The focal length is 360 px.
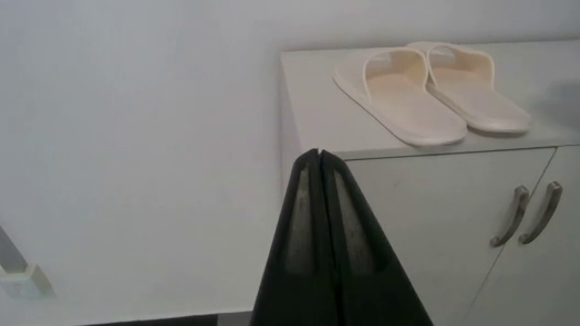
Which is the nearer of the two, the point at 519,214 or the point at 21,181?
the point at 519,214

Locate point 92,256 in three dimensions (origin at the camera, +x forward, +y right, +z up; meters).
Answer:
(0.670, -0.374, -0.178)

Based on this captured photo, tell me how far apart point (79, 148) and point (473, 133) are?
532 mm

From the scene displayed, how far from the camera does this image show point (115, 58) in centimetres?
48.0

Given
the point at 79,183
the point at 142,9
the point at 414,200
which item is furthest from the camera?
the point at 79,183

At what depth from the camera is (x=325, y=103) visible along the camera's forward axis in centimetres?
35.4

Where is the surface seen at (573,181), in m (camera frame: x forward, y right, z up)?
(0.349, 0.279, -0.019)

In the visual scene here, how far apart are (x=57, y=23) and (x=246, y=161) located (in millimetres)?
311

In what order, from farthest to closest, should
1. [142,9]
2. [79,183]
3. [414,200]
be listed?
[79,183] → [142,9] → [414,200]

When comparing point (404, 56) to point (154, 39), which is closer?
point (404, 56)

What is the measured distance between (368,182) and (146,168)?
40.2 centimetres

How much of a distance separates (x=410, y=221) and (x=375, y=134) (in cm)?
10.1

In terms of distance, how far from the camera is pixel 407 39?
522mm

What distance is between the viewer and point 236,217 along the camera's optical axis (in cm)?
65.5

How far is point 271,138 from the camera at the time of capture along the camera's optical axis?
57.4cm

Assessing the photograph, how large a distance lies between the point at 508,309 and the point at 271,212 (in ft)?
1.286

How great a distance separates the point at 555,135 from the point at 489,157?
6.3cm

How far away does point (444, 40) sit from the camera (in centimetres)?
52.9

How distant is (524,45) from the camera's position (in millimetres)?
536

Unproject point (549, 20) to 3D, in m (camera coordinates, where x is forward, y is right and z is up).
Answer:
(0.539, 0.387, 0.213)

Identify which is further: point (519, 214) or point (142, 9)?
point (142, 9)

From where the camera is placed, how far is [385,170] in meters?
0.302

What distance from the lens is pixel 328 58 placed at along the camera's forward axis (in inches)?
18.42
